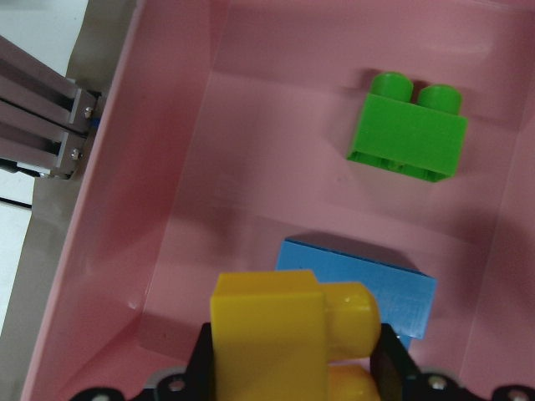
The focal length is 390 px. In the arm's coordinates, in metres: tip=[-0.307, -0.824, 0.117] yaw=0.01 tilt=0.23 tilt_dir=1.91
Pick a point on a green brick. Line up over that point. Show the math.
Green brick: pixel (407, 138)
Spot straight below the gripper: (299, 341)
Offset right in the picture ≈ 0.068 m
Offset up in the picture ≈ 0.103 m
Picture right, in the arm's axes = (cos(yaw), sin(yaw)) = (cos(0.01), sin(0.01)) = (1.000, 0.010)
Picture up, in the arm's axes = (-sin(yaw), cos(yaw)) = (-0.010, 1.000)
Move = offset right × picture right + offset up × picture up = 0.068 × (1.000, 0.010) + 0.103 × (-0.010, 1.000) = (0.067, 0.104) m
Target = tip + move = (-0.307, -0.824) + (0.067, 0.104) = (-0.240, -0.720) m
Distance to move = √(0.067² + 0.104²) = 0.124 m
Already lined up (within 0.02 m)? 0.124 ≥ 0.02, so no
